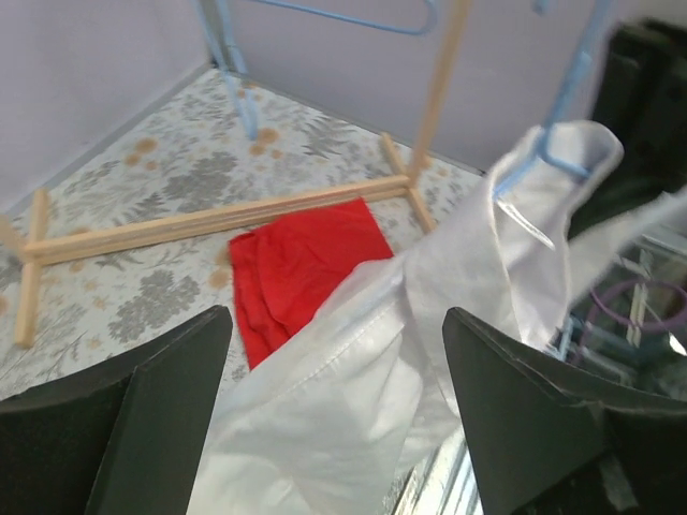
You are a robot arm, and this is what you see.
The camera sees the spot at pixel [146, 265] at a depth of 0.62 m.
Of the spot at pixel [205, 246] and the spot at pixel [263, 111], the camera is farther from the spot at pixel [263, 111].
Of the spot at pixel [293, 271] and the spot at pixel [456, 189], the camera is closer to the spot at pixel [293, 271].
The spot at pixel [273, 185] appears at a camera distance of 0.73 m.
